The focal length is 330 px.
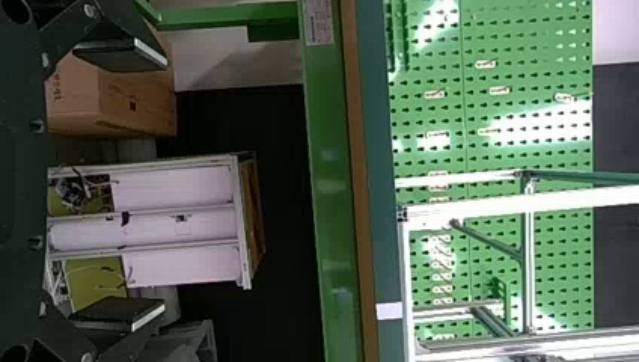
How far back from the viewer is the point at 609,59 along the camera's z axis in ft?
4.372

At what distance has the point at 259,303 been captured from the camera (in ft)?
4.263

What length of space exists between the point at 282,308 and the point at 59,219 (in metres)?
0.817

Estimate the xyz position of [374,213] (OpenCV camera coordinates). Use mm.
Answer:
(61, 33, 356)

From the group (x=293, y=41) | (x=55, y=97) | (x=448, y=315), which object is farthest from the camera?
(x=293, y=41)

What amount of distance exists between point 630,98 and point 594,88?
0.157 metres

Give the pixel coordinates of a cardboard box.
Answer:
(113, 97)

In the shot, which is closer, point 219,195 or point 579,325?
point 219,195

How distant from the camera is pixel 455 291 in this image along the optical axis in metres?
1.276

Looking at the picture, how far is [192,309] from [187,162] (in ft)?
2.396

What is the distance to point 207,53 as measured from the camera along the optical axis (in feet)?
4.241

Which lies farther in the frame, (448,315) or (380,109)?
(448,315)

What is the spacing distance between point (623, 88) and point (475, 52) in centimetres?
65.4

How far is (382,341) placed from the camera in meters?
0.367

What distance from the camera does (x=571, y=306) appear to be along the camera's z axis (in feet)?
4.259

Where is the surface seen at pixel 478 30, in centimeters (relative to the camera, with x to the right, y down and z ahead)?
(59.6, -56.8, 120.3)

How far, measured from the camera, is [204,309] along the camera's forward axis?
1.289 metres

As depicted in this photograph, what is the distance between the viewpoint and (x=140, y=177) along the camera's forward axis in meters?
0.845
